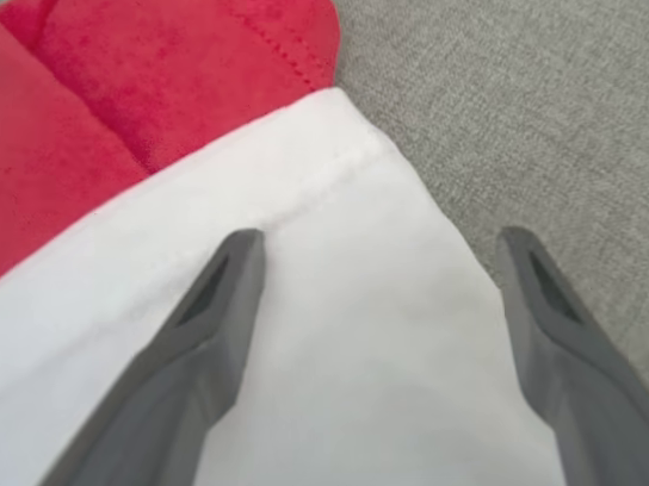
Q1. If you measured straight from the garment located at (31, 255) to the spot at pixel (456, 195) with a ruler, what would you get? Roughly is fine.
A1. 77 mm

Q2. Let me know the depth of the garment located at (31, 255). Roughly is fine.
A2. 105 mm

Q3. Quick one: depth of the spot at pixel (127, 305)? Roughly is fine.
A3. 103 mm

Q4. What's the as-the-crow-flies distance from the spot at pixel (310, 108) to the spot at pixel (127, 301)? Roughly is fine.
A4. 46 mm

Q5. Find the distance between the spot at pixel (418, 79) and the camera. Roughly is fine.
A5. 123 mm

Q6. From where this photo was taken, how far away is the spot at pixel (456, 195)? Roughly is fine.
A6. 115 mm

